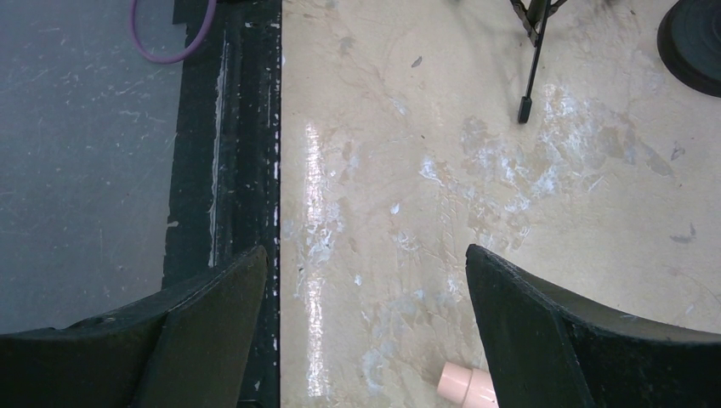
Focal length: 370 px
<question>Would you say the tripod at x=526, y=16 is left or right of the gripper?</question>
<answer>Right, no doubt.</answer>
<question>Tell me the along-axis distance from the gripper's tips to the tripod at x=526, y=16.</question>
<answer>Around 27.2 cm forward.</answer>
